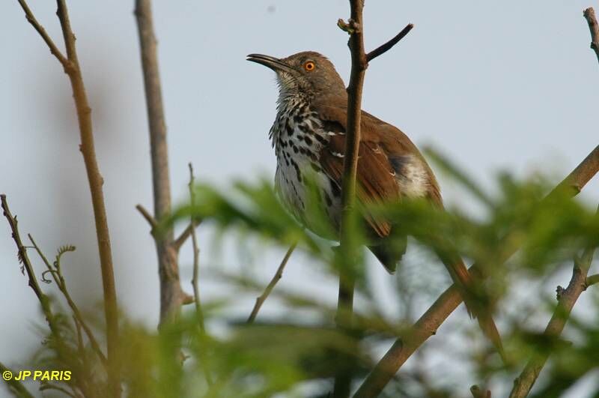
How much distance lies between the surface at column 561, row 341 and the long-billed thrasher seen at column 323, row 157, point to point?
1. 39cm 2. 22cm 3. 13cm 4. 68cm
1.
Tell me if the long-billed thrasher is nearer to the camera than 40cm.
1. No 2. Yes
1.
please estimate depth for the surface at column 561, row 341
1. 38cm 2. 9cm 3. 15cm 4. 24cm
1.
